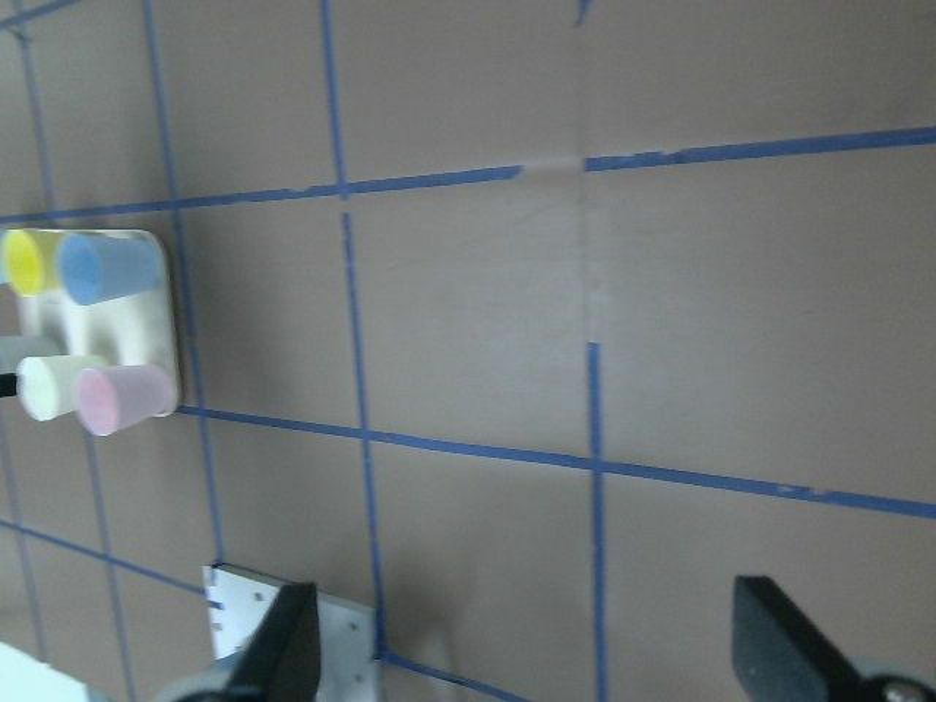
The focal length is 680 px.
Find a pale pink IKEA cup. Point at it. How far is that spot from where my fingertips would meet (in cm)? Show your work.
Where the fingertips would meet: pixel (520, 596), depth: about 16.0 cm
Pale pink IKEA cup: pixel (119, 395), depth: about 74.0 cm
Ahead = object depth - fingertip depth = 74.0 - 16.0 = 58.0 cm
Right of the fingertips: about -39.5 cm
Down from the fingertips: about -0.9 cm
Straight-line distance = sqrt(ahead^2 + right^2 + down^2) = sqrt(58.0^2 + (-39.5)^2 + (-0.9)^2) = 70.2 cm
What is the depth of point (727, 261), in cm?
48.0
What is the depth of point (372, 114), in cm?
60.4
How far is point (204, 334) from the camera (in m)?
0.77
